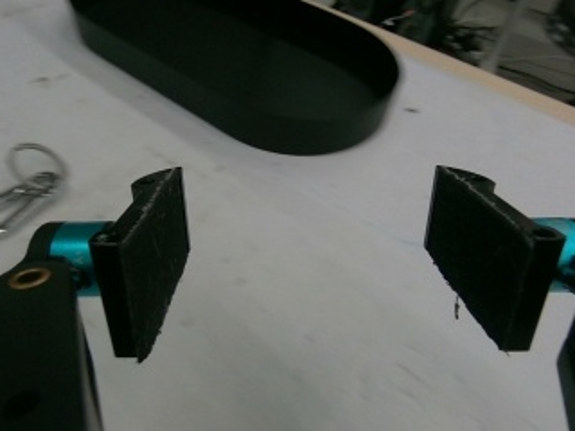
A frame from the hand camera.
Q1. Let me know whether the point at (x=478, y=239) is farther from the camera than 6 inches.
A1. no

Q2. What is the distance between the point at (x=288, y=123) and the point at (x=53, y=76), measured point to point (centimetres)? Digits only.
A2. 18.8

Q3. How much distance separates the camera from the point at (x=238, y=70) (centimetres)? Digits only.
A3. 31.4

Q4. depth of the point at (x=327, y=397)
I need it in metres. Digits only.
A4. 0.162

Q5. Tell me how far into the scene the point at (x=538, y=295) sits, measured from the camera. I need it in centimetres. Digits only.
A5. 7.8

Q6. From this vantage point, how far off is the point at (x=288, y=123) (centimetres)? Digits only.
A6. 23.8

